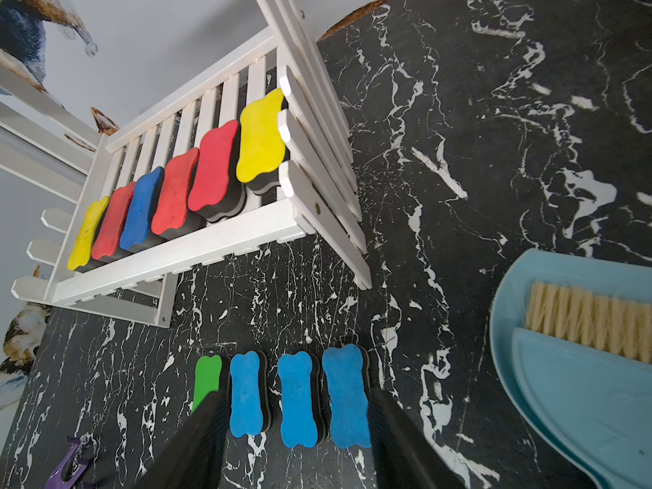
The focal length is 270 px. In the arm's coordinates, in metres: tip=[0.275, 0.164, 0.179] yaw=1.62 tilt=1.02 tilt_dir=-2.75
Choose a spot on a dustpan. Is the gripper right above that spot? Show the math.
Dustpan: pixel (615, 411)
Spot straight below the gripper: (397, 400)
Offset right in the image ≈ 0.126 m
Offset up in the image ≈ -0.003 m
Image right, in the arm's axes = (cos(yaw), sin(yaw)) = (cos(1.62), sin(1.62)) = (-0.049, 0.999)
Image up, in the arm's axes = (-sin(yaw), cos(yaw)) = (-0.999, -0.049)
Move = offset right × image right + offset up × image up = 0.126 × (-0.049, 0.999) + (-0.003) × (-0.999, -0.049) = (-0.003, 0.126) m
Goal = tip + move = (0.275, 0.164) + (-0.003, 0.126) = (0.272, 0.290) m
Distance to move = √((-0.003)² + 0.126²) = 0.126 m
Lined up (within 0.02 m)? 0.126 ≥ 0.02, so no
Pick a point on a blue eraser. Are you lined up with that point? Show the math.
Blue eraser: pixel (344, 360)
Spot straight below the gripper: (397, 400)
Offset right in the image ≈ -0.036 m
Offset up in the image ≈ 0.029 m
Image right, in the arm's axes = (cos(yaw), sin(yaw)) = (cos(1.62), sin(1.62)) = (-0.049, 0.999)
Image up, in the arm's axes = (-sin(yaw), cos(yaw)) = (-0.999, -0.049)
Move = offset right × image right + offset up × image up = -0.036 × (-0.049, 0.999) + 0.029 × (-0.999, -0.049) = (-0.027, -0.037) m
Goal = tip + move = (0.275, 0.164) + (-0.027, -0.037) = (0.248, 0.127) m
Distance to move = √((-0.027)² + (-0.037)²) = 0.046 m
Lined up (within 0.02 m)? 0.046 ≥ 0.02, so no
